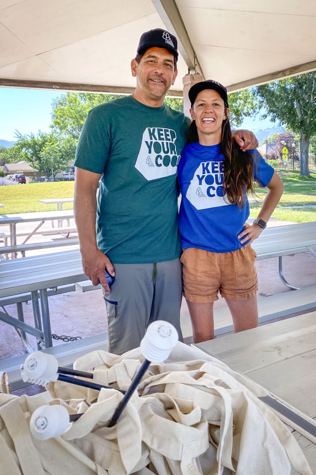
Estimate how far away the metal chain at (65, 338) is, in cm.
300.8
